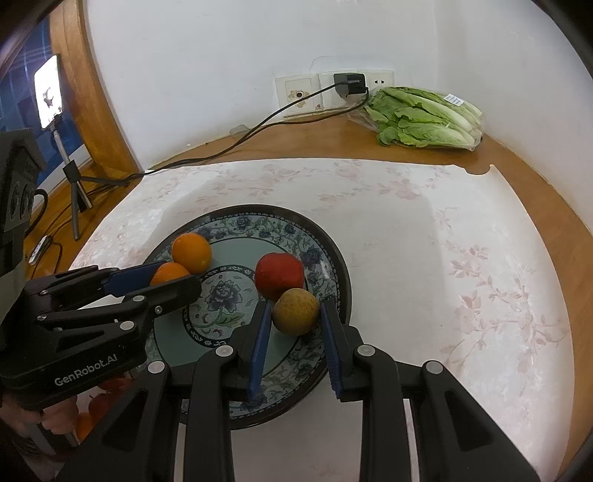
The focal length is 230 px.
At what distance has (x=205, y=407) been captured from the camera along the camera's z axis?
1.93 inches

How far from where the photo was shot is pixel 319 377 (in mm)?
101

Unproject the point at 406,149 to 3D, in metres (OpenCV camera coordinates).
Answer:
(0.157, -0.142, 0.280)

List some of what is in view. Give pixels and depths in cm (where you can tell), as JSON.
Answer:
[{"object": "tripod", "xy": [72, 172]}, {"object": "red apple", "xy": [280, 276], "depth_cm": 13.3}, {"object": "brownish-yellow pear", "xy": [295, 312], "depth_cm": 11.5}, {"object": "patterned blue plate", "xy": [259, 223], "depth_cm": 19.4}]

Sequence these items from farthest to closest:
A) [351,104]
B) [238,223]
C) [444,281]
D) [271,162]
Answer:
[351,104] > [271,162] > [238,223] > [444,281]

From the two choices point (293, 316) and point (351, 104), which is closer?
point (293, 316)

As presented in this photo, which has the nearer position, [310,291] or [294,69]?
[310,291]

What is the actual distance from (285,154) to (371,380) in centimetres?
30.7

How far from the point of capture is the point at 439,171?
0.226m

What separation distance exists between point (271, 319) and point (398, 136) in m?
0.317

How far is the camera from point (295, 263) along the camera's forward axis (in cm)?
13.8

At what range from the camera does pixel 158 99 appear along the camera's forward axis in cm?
31.2

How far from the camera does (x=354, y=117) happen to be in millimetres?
322

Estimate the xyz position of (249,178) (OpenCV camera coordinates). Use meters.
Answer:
(-0.060, -0.089, 0.273)

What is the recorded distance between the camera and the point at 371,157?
0.273m

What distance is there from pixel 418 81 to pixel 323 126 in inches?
12.53

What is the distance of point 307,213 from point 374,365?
0.158 metres

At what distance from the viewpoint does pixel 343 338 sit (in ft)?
0.284
